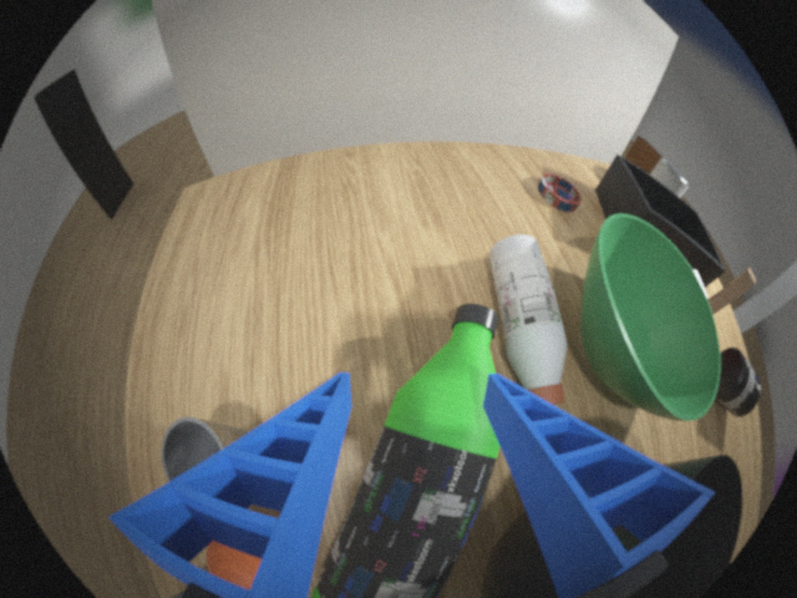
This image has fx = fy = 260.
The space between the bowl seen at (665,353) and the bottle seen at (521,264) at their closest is 1 inch.
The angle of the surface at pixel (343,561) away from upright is 38°.
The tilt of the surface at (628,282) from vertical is 34°.
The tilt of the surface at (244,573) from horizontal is 23°.
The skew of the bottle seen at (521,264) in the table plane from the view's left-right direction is 90°.
